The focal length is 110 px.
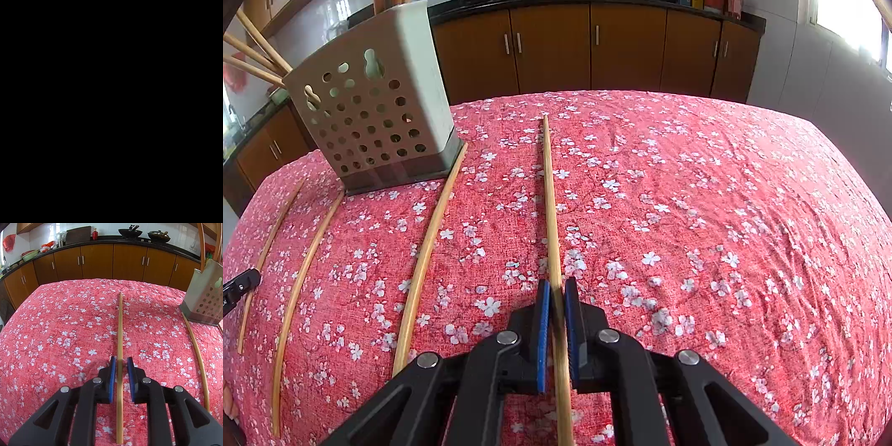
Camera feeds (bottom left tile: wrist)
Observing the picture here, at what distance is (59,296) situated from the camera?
23.6cm

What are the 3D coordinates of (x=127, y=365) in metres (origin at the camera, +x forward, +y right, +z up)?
(0.108, 0.017, -0.033)

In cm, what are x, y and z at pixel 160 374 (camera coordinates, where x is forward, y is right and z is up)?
(11.7, 6.1, -5.2)

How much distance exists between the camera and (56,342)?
0.15m

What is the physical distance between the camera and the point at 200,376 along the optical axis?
0.348 ft

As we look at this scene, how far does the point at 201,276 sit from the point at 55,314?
11.50 inches

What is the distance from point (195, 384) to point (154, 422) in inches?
4.56

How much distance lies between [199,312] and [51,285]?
43.1cm

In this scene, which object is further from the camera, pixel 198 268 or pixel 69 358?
pixel 198 268

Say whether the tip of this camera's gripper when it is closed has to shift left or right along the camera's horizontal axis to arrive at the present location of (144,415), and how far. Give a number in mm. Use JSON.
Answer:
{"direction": "right", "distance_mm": 22}

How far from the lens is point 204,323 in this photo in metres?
0.18

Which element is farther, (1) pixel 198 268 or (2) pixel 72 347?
(1) pixel 198 268

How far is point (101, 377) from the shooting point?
85 millimetres

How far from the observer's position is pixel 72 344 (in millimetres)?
148

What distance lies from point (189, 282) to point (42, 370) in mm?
1694

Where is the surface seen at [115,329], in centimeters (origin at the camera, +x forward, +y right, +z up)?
(16.5, 0.6, 0.8)

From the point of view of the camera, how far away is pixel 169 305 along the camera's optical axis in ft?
0.69

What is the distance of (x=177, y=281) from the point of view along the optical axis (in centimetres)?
108.7

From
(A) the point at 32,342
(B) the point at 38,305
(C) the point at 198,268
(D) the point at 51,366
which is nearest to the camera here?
(D) the point at 51,366

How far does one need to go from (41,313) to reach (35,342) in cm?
7.9

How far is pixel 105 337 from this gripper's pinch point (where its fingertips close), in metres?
0.04

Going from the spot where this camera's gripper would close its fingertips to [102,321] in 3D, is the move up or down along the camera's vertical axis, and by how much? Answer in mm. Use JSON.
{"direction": "up", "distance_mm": 58}

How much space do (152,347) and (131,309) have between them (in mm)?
91

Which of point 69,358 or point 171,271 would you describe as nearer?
point 69,358

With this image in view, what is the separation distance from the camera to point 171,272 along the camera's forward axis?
100.6cm

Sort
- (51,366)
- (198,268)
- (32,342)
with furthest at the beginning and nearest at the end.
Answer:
(198,268) > (32,342) > (51,366)

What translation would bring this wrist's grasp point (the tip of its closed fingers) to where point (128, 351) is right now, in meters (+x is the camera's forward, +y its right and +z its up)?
(0.010, 0.010, 0.012)
